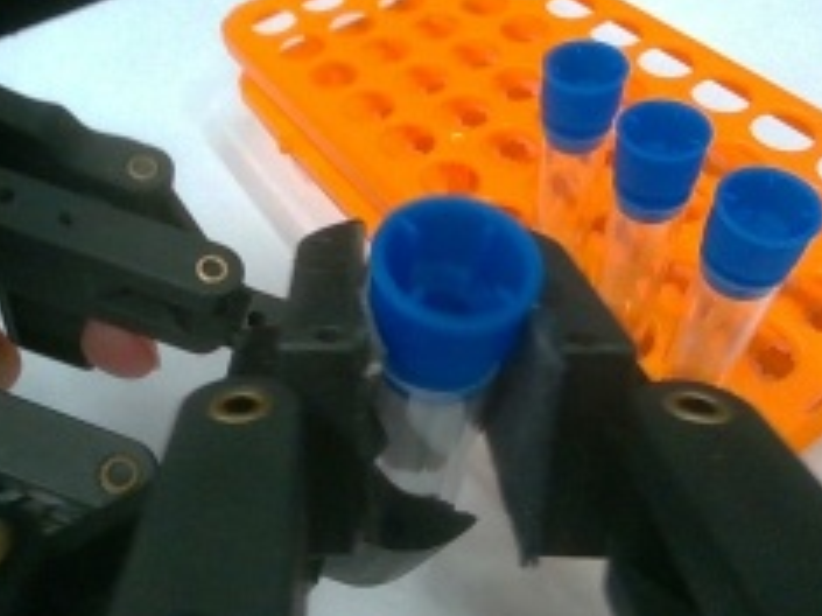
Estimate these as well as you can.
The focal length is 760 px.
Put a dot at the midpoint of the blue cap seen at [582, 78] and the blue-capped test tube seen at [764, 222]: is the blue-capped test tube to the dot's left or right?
Right.

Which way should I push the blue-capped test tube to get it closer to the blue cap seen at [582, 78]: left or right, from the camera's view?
Left.

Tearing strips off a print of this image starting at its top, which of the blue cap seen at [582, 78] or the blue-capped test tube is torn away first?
The blue cap.

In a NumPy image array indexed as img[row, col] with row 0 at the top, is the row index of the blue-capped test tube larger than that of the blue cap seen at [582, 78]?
Yes.

